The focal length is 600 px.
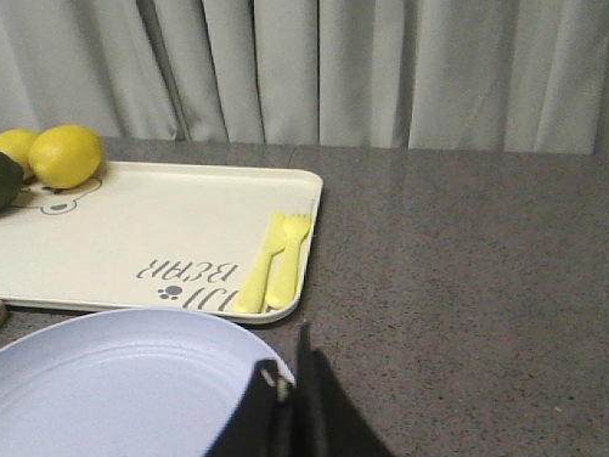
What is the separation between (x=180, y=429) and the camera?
1.191 ft

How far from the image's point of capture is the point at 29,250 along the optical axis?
0.541 m

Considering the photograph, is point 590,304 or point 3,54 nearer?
point 590,304

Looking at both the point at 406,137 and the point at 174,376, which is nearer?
the point at 174,376

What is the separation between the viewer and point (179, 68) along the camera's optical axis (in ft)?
2.407

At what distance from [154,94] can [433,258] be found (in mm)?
420

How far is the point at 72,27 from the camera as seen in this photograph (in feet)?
2.385

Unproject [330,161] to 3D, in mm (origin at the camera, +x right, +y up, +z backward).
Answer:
(31, 81, -722)

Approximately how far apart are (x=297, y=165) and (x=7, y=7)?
15.97 inches

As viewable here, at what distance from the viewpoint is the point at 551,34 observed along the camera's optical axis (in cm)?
67.0

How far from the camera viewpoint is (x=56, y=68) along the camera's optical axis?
0.765 metres

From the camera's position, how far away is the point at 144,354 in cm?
41.2

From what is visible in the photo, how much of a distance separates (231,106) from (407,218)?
289 millimetres

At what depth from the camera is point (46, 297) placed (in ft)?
1.578

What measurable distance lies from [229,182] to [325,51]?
0.191 m

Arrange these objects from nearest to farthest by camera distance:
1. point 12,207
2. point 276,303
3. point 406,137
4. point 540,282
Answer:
point 276,303, point 540,282, point 12,207, point 406,137

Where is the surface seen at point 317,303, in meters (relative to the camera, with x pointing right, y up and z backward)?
(0.011, -0.060, -0.477)

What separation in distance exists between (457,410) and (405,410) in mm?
33

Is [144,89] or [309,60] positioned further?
[144,89]

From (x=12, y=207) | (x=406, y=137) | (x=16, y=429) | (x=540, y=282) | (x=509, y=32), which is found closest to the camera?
(x=16, y=429)

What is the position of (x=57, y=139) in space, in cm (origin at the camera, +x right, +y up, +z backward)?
(-25.7, 9.3, -61.9)

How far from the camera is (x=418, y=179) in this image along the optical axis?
26.53 inches

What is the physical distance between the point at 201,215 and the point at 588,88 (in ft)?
1.505
